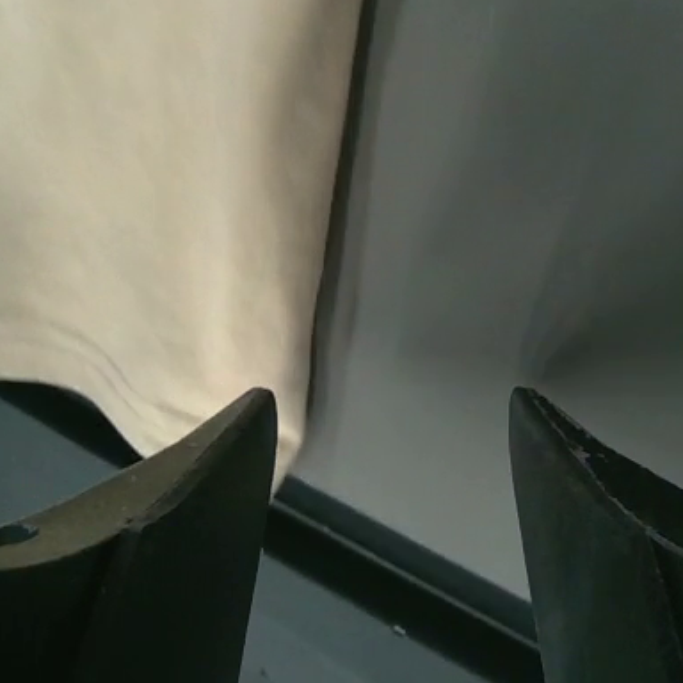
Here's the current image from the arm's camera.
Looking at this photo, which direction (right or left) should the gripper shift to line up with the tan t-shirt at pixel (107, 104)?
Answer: Left.
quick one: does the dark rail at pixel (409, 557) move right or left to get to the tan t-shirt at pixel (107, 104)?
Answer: Left.
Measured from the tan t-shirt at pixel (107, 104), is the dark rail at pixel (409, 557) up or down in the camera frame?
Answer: Down.
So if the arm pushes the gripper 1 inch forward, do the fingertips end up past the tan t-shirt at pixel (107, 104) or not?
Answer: No.
